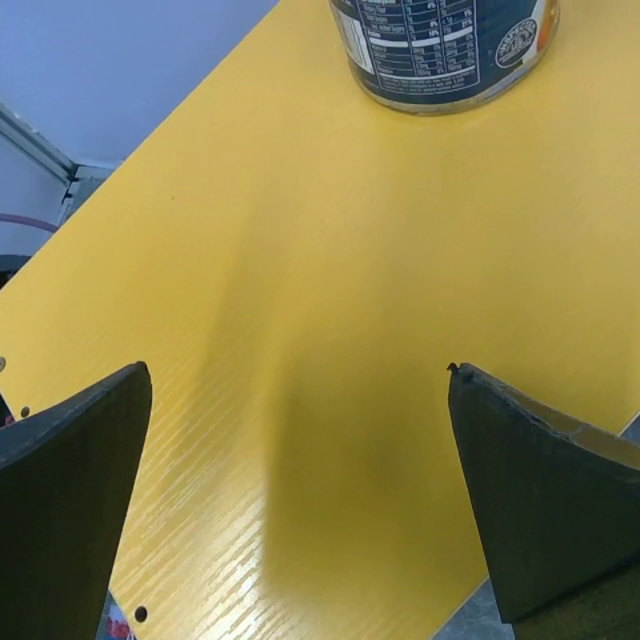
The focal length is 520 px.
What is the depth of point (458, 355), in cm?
17.2
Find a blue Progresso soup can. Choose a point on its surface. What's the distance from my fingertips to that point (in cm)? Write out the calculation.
Where the fingertips would meet: at (297, 380), depth ≈ 14.9 cm
Blue Progresso soup can: at (427, 56), depth ≈ 17.8 cm
Ahead = object depth - fingertip depth = 17.8 - 14.9 = 2.9 cm
Right of the fingertips ≈ 4.4 cm
Down from the fingertips ≈ -10.8 cm
Straight-line distance = √(ahead² + right² + down²) = √(2.9² + 4.4² + (-10.8)²) = 12.0 cm
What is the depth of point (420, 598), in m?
0.151
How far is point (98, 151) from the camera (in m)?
0.766
